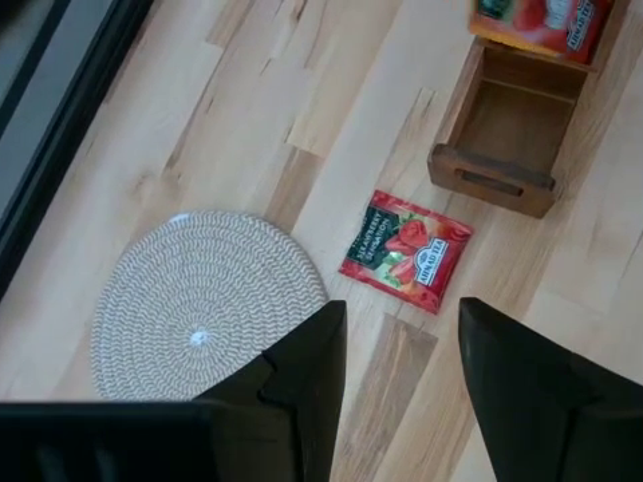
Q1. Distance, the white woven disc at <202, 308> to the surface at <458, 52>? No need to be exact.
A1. 27 cm

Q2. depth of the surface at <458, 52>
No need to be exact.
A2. 31 cm

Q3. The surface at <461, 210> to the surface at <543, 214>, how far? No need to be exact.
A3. 5 cm

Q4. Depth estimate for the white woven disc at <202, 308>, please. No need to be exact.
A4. 34 cm

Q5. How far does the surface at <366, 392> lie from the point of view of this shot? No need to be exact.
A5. 29 cm

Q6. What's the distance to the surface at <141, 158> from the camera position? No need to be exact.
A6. 39 cm

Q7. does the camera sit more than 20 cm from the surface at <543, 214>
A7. Yep

